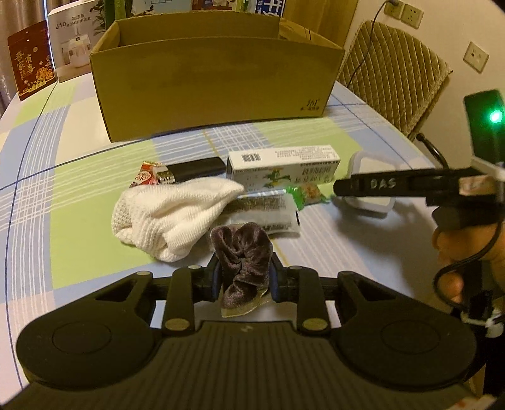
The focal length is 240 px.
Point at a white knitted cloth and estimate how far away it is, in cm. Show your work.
Pixel: (163, 219)
Edges: (175, 184), (183, 257)
Size in pixels = √((183 - 175)² + (257 - 184)²) = 73 px
Physical size ≈ 5.3 cm
Distance = focal length × physical size / size in pixels = 240 × 5.3 / 73 = 17.4 cm
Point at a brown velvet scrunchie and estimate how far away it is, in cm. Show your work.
Pixel: (244, 248)
Edges: (238, 227), (251, 301)
Size in pixels = √((251 - 238)² + (301 - 227)²) = 75 px
Physical size ≈ 4.4 cm
Distance = focal length × physical size / size in pixels = 240 × 4.4 / 75 = 14.1 cm
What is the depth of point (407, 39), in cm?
55.2
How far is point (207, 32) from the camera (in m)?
0.362
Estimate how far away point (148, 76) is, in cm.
21.8
